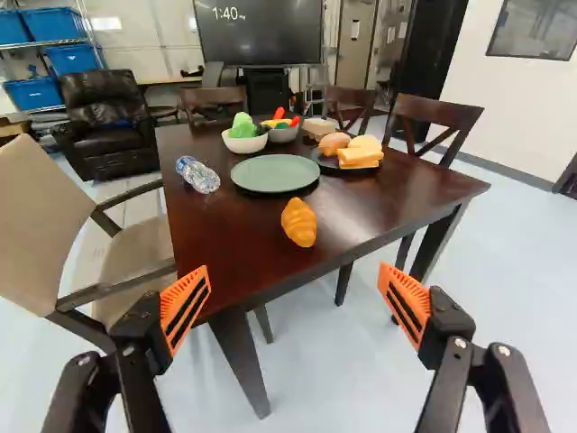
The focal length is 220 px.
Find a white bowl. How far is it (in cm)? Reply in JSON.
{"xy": [244, 141], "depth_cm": 72.4}
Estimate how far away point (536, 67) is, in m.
1.845
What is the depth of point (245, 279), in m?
0.335
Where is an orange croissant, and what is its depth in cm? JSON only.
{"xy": [297, 223], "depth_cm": 39.0}
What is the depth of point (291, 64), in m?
3.014
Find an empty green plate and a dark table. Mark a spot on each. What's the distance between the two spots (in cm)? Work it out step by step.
Empty green plate: pixel (275, 174), depth ≈ 62.9 cm
Dark table: pixel (379, 203), depth ≈ 50.9 cm
Difference in the image plane ≈ 27.3 cm
Depth difference = 62.9 - 50.9 = 12.0 cm
Distance = √(difference in the image plane² + depth difference²) = √(27.3² + 12.0²) = 29.8 cm
